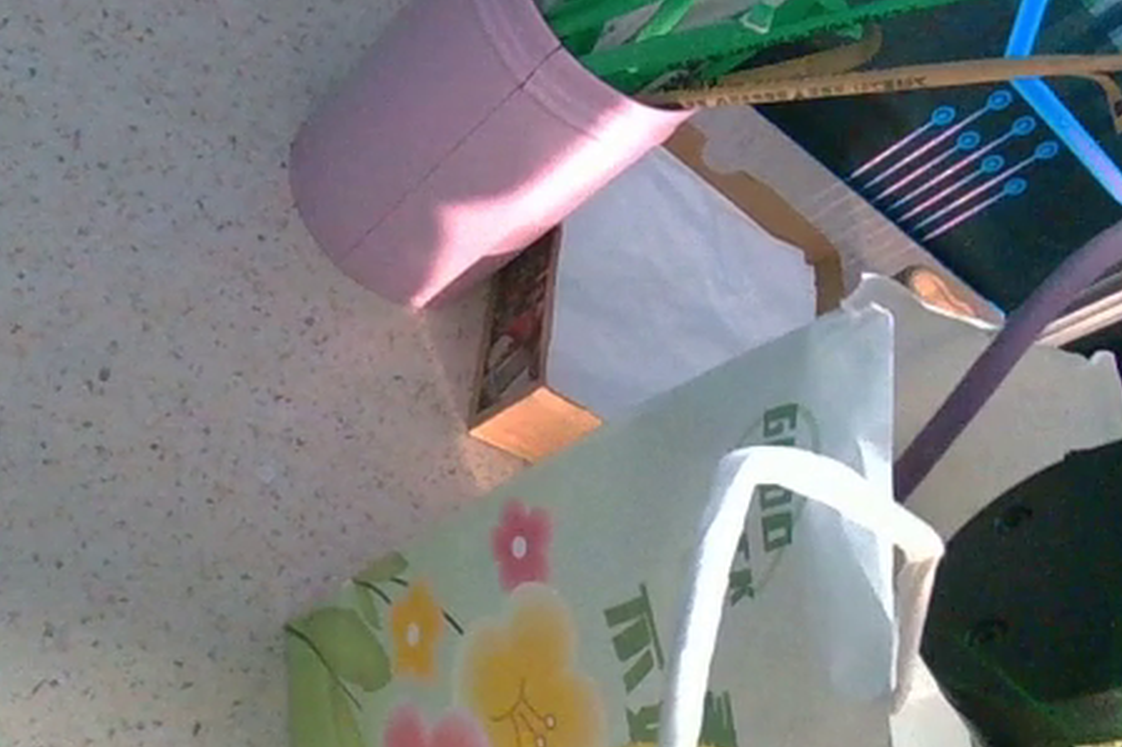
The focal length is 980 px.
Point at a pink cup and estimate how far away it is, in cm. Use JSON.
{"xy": [467, 134], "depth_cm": 35.3}
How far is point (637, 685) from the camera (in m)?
0.197
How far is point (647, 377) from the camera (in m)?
0.488
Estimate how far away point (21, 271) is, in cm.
32.7
